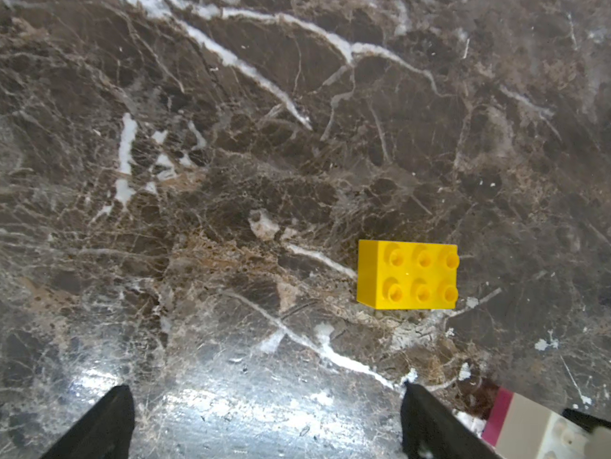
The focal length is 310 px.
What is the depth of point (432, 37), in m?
0.187
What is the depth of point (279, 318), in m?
0.162
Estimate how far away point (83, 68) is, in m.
0.141
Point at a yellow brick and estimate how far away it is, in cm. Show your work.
Location: (404, 271)
Endpoints: (358, 274), (456, 278)
Size in pixels = sqrt((456 - 358)**2 + (278 - 274)**2) = 98 px
True size ~ 5.1 cm
Distance = focal length * true size / size in pixels = 310 * 5.1 / 98 = 16.1 cm
